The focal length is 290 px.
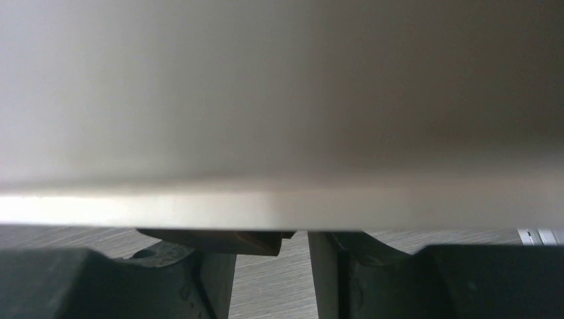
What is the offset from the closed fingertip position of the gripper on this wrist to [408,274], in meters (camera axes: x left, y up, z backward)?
(-0.022, 0.002, 0.108)

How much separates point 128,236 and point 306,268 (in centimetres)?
18.8

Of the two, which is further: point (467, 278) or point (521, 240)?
point (521, 240)

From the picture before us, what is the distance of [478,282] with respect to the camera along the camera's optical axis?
31 millimetres

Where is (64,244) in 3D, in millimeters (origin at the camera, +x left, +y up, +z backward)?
(239, -91, -318)

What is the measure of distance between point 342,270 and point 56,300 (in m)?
0.06

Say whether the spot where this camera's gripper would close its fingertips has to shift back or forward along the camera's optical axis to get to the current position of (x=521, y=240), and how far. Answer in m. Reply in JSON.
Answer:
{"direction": "forward", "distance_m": 0.067}

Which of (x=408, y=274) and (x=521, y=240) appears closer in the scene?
(x=408, y=274)

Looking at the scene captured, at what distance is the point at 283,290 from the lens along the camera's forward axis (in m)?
0.25

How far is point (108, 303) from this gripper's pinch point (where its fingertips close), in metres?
0.11

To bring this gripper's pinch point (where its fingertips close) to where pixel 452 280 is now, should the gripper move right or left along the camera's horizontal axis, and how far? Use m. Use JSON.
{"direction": "right", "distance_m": 0.023}

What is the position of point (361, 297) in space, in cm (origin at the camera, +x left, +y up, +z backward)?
(-1.6, -2.6, -5.4)

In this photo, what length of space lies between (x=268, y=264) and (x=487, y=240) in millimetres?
179

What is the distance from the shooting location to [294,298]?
0.25m

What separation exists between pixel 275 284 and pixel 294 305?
0.02m

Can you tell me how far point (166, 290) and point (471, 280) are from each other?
4.7 cm

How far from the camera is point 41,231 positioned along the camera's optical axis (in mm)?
328

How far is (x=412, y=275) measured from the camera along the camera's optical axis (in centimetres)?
4.1

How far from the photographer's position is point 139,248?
0.962 feet

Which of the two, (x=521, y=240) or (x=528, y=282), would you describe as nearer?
(x=528, y=282)

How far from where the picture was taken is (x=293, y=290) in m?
0.25

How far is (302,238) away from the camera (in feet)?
0.83

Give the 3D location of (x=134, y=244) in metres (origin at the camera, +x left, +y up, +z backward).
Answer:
(0.148, -0.084, -0.295)

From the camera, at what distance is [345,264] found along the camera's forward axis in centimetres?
6.8
